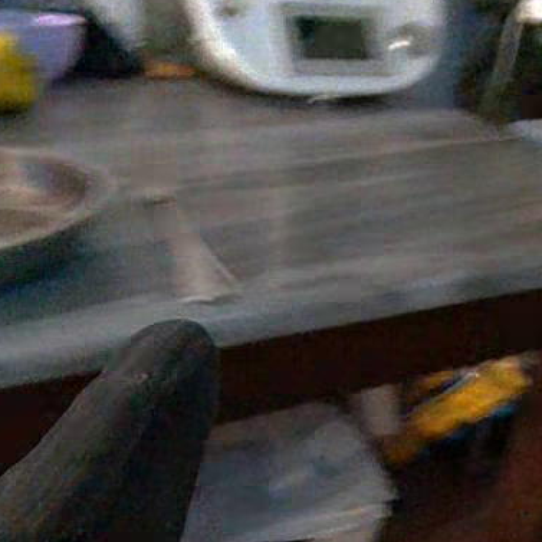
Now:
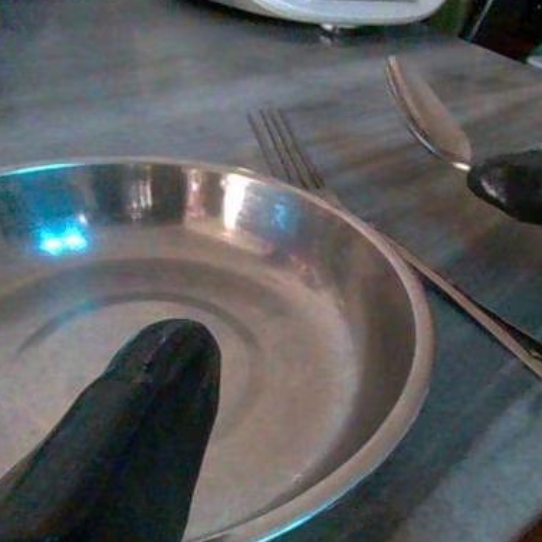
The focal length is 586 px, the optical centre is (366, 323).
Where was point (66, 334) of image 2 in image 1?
out of view
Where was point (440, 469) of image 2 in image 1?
[17, 324]
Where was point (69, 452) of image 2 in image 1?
on the gripper
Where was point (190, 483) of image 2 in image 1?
on the gripper
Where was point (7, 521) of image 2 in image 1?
on the gripper
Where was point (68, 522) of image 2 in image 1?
on the gripper
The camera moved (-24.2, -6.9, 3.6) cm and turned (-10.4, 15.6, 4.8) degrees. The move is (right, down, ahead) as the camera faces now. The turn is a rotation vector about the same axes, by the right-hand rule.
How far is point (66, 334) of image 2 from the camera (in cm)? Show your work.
Match in image 1: out of view, so can't triangulate
Depth ≈ 17.8 cm
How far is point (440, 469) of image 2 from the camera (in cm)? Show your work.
Match in image 1: (17, 324)
Lens distortion: small
Without the rotation = (17, 324) rotated by (10.4, -15.6, -4.8) degrees = (-260, 248)
Disparity in x = -260 - 440 = -700 px
Pixels from centre = -260 - 366 = -626 px
Depth = (focal length * move right - pixels from centre * move ahead) / disparity = (586 * (-24.2) - (-626) * 3.6) / (-700) = (-14181.2 - (-2253.6)) / (-700) = -11927.6 / (-700) = 17.0 cm
